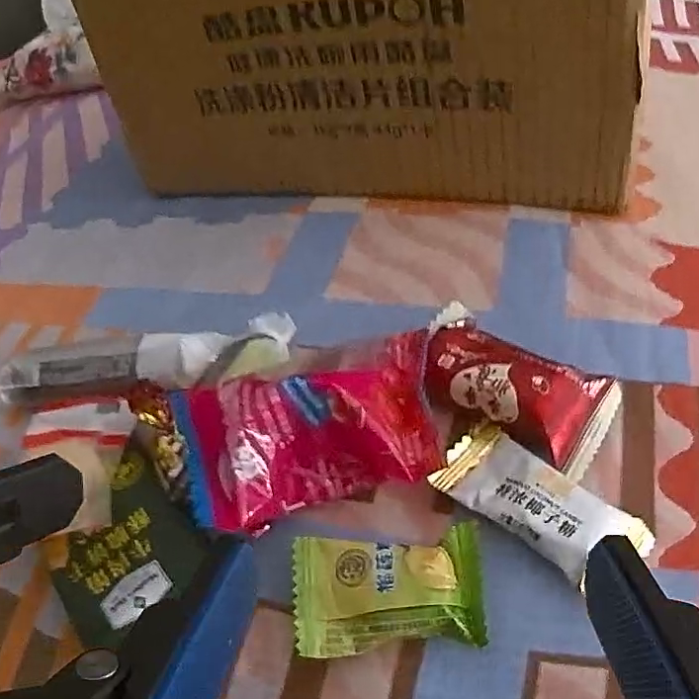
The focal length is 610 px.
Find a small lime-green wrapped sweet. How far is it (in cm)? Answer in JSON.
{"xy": [389, 592], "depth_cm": 13.4}
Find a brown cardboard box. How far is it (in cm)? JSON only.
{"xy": [375, 33], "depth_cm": 19.2}
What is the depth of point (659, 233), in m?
0.226
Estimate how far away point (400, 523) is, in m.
0.160
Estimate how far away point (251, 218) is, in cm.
26.0
